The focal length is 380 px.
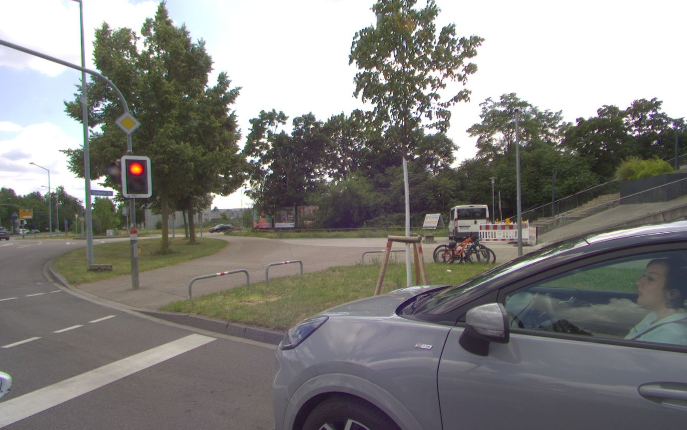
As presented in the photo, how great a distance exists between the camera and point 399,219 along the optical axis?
4320 centimetres

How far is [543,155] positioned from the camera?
4107 centimetres

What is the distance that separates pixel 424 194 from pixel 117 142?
3267cm

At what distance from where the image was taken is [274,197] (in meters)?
51.2

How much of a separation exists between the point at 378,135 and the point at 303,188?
46353 millimetres

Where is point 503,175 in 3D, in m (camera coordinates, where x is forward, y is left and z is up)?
(42.34, -17.79, 4.22)

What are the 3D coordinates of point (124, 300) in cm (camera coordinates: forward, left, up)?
(819, 467, -176)

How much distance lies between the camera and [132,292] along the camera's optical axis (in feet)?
30.0

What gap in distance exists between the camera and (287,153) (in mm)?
54994

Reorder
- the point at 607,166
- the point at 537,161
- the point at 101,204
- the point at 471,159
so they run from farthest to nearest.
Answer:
1. the point at 101,204
2. the point at 471,159
3. the point at 537,161
4. the point at 607,166

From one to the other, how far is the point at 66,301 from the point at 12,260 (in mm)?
12404

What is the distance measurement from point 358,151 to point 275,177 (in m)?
21.7

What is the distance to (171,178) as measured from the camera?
1917cm

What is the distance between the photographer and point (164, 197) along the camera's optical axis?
20479 mm

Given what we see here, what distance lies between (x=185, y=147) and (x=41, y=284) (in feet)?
26.1

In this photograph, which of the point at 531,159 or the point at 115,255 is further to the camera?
the point at 531,159

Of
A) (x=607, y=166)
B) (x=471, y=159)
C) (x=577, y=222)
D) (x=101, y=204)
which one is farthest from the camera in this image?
(x=101, y=204)

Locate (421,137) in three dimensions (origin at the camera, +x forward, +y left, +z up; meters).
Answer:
(5.97, -1.22, 1.16)

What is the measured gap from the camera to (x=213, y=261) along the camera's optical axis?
15179 mm

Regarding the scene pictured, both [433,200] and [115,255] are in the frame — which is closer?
[115,255]

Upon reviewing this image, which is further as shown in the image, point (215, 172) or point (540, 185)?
point (540, 185)

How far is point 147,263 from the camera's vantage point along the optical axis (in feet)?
50.1

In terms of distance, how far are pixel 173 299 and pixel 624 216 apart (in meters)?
19.5
